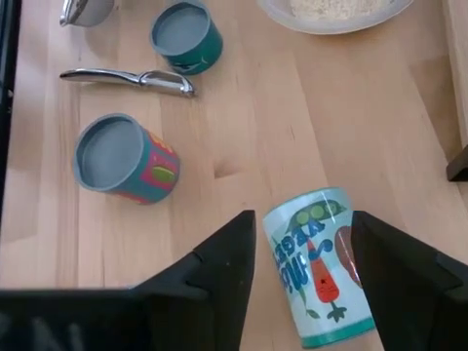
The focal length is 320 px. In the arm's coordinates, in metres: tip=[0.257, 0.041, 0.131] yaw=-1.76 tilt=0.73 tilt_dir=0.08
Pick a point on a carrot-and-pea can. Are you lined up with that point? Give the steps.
Carrot-and-pea can: pixel (308, 222)
Going straight down, the gripper lands at: (327, 253)
Gap right in the picture ≈ -0.011 m
Gap up in the picture ≈ 0.018 m
Picture right, in the arm's axes = (cos(yaw), sin(yaw)) = (cos(-1.76), sin(-1.76)) = (-0.188, -0.982)
Picture up, in the arm's axes = (-sin(yaw), cos(yaw)) = (0.982, -0.188)
Move = gap right × picture right + gap up × picture up = -0.011 × (-0.188, -0.982) + 0.018 × (0.982, -0.188) = (0.020, 0.007) m
Goal = tip + move = (0.257, 0.041) + (0.020, 0.007) = (0.277, 0.048) m
Length of the move = √(0.020² + 0.007²) = 0.021 m
Lined up (within 0.02 m)? 0.021 ≥ 0.02, so no
